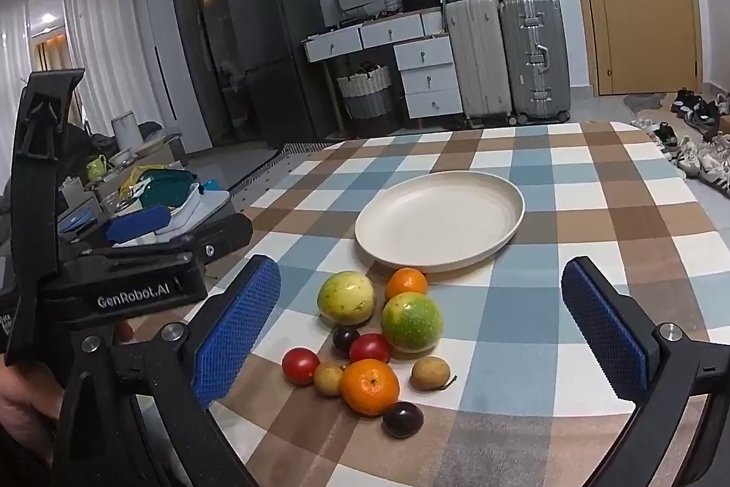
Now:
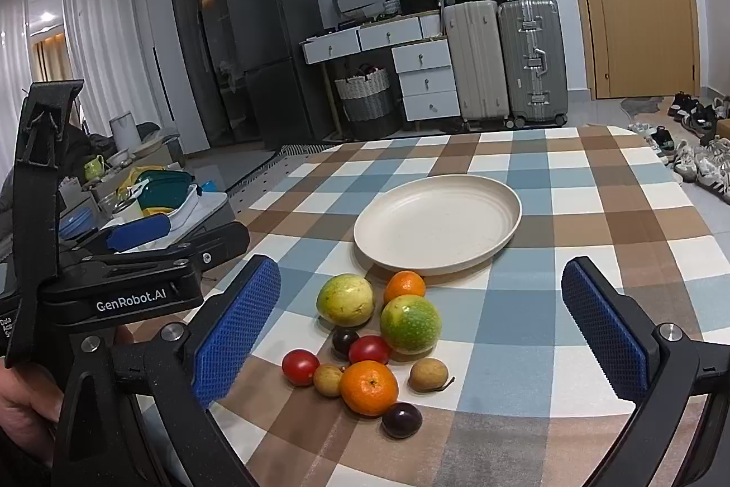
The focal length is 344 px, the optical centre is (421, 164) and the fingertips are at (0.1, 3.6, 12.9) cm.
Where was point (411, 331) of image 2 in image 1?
[412, 329]
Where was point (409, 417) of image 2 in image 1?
[410, 417]
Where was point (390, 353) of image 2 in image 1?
[391, 351]
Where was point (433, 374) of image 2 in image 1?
[434, 372]
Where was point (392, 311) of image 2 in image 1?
[393, 308]
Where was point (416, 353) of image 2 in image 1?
[417, 351]
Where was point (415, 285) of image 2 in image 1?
[417, 283]
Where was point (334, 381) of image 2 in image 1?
[335, 380]
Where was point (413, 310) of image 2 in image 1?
[414, 307]
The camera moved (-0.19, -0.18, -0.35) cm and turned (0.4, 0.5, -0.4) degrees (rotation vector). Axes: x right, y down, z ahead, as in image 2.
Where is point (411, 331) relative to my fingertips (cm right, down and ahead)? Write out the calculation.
Same point in image 1: (412, 329)
Lens distortion: small
With the camera's turn undone = (412, 329) rotated by (-0.4, -0.5, 0.4) degrees = (408, 332)
Shift in x = 408 - 411 = -3 px, too small to triangulate
Depth by eye: about 22.6 cm
Right of the camera: about -0.7 cm
Down from the camera: about 11.9 cm
From the fingertips = (right, down, depth) - fingertips = (-0.7, 11.9, 22.6) - (0.1, 3.6, 12.9) = (-0.8, 8.3, 9.7) cm
Would closing now pinch that exact spot? no
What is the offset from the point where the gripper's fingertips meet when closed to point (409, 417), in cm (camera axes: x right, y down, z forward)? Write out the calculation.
Same point in image 1: (410, 417)
Lens distortion: too large to triangulate
Depth by eye: about 17.8 cm
Right of the camera: about -0.7 cm
Down from the camera: about 16.4 cm
From the fingertips = (right, down, depth) - fingertips = (-0.7, 16.4, 17.8) - (0.1, 3.6, 12.9) = (-0.8, 12.8, 4.9) cm
Would closing now pinch that exact spot? no
